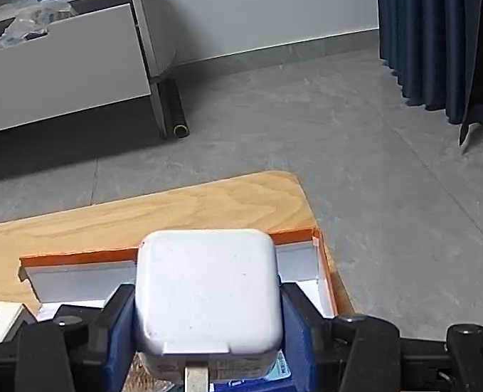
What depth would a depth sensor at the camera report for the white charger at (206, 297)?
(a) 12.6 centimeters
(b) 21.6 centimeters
a
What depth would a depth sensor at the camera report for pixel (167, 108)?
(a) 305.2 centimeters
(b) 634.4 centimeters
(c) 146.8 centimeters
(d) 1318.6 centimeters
c
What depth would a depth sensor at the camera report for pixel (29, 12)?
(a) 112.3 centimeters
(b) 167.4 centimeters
a
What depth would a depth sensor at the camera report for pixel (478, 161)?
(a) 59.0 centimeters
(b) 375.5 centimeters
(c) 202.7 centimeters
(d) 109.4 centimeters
d
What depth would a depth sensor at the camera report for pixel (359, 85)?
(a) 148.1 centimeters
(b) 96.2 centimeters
a
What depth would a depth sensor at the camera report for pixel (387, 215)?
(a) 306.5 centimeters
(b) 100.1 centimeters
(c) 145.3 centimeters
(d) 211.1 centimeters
b
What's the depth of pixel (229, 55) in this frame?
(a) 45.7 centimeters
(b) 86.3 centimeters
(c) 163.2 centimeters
c
